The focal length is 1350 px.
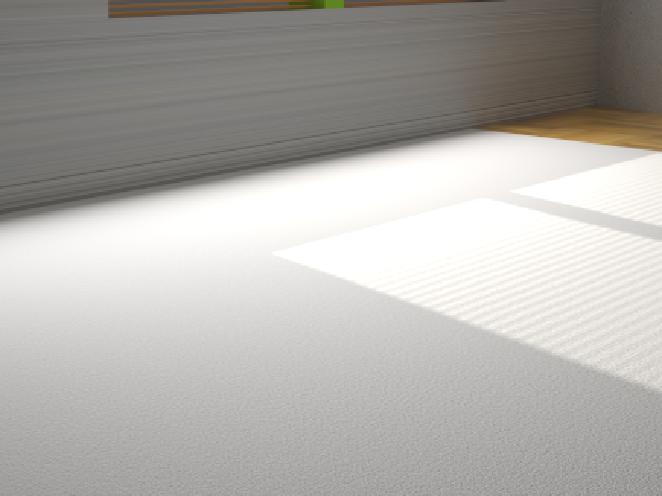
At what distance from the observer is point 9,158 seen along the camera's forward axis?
186 inches

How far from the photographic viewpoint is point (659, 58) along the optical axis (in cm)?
774

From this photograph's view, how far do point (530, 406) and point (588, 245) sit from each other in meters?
1.57

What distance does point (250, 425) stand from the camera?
278 cm

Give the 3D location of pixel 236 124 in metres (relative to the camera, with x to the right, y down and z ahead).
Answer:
(-0.39, -0.52, 5.60)

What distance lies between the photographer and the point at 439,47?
6.66m

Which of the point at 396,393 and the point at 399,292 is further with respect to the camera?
the point at 399,292

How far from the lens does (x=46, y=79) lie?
480cm

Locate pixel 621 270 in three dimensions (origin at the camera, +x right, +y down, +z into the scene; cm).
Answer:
(87, 6, 407)

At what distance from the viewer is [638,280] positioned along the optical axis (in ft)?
13.0

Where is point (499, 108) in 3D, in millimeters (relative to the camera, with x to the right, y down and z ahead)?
(909, -745, 7190)

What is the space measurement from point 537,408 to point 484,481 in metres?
0.42

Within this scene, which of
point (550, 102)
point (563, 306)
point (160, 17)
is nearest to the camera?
point (563, 306)

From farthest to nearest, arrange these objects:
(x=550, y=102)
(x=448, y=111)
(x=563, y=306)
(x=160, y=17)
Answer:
(x=550, y=102), (x=448, y=111), (x=160, y=17), (x=563, y=306)

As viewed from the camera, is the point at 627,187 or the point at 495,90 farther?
the point at 495,90

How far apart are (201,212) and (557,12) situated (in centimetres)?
344

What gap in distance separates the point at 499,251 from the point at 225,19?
1785 millimetres

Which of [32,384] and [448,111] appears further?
[448,111]

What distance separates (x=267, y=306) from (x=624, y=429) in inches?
46.0

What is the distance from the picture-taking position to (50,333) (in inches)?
133

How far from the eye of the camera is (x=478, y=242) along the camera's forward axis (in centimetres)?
441

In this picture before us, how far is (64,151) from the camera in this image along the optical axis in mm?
4916

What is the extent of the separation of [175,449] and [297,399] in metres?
0.37
